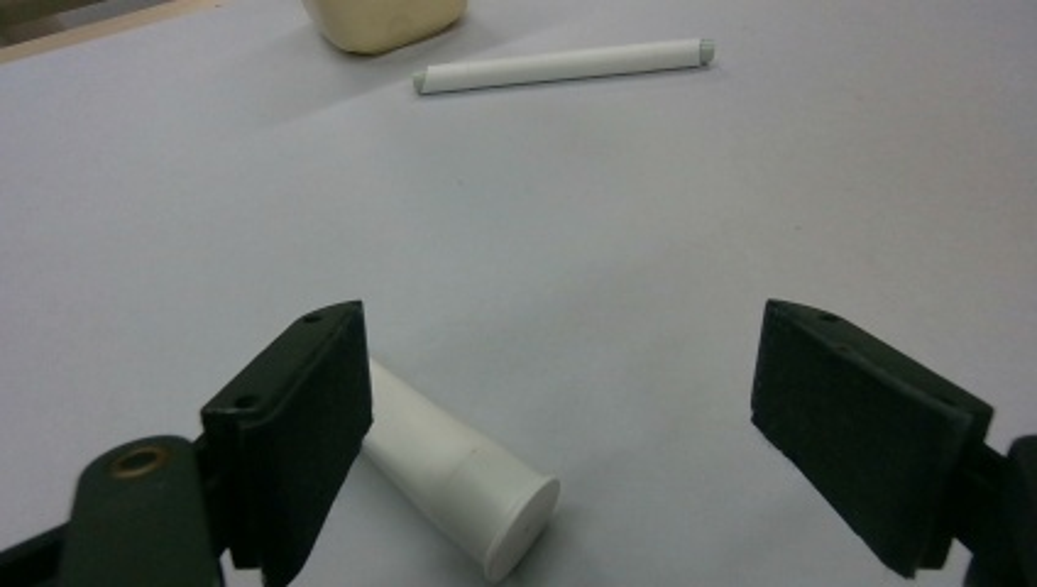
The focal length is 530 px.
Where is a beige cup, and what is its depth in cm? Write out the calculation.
Location: (368, 28)
Endpoints: (319, 26), (448, 26)
Span in the image = 448 - 319 = 129 px
Physical span: about 7.0 cm
Depth = focal length * physical span / span in the image = 530 * 7.0 / 129 = 28.8 cm
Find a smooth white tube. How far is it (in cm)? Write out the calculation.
Location: (693, 52)
Endpoints: (414, 81), (713, 50)
Span in the image = sqrt((713 - 414)^2 + (81 - 50)^2) = 301 px
Physical span: about 14.8 cm
Depth = focal length * physical span / span in the image = 530 * 14.8 / 301 = 26.1 cm
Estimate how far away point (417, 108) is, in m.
0.260
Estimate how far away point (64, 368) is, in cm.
18.0
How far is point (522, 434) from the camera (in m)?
0.152
